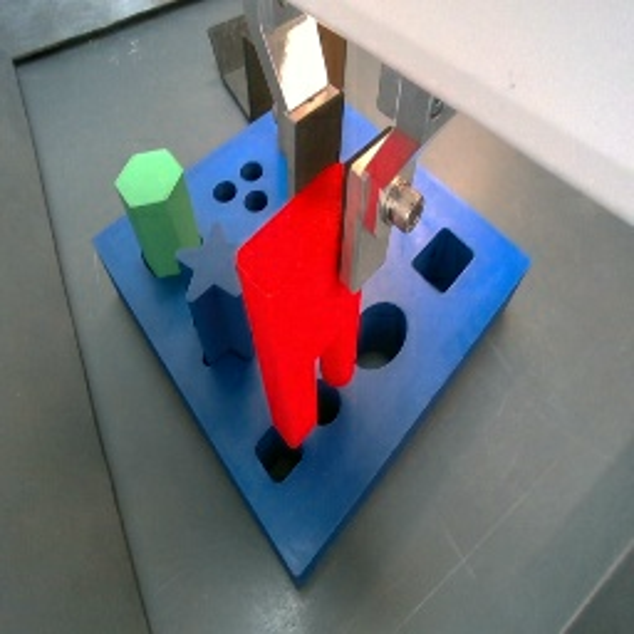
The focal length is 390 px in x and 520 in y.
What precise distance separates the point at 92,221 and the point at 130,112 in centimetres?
12.5

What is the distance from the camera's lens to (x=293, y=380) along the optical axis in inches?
6.92

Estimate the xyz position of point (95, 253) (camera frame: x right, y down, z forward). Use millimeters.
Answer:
(-190, -44, 342)

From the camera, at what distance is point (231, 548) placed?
9.56 inches

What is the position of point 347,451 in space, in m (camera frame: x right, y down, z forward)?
(0.022, 0.056, 0.219)

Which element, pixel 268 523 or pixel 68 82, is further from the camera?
pixel 68 82

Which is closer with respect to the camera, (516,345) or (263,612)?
(263,612)

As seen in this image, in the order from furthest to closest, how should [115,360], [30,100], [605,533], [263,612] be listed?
1. [30,100]
2. [115,360]
3. [605,533]
4. [263,612]

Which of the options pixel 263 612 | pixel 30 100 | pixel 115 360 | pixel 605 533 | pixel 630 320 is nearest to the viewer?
pixel 263 612

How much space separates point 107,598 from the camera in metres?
0.213

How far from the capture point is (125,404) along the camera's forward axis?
0.926 feet

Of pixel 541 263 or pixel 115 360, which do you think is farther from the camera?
pixel 541 263

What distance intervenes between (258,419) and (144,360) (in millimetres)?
122

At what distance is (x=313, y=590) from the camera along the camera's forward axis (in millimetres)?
234

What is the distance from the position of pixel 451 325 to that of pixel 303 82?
168 mm

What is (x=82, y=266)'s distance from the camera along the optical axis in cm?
33.6

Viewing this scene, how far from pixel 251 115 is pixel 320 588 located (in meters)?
0.339

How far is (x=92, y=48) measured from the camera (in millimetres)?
481

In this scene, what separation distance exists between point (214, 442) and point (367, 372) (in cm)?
9.6

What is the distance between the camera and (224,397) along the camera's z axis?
0.232 metres

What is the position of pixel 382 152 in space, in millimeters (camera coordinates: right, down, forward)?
(22, -38, 116)

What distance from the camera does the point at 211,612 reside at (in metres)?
0.228

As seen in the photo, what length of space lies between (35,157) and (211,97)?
7.27 inches
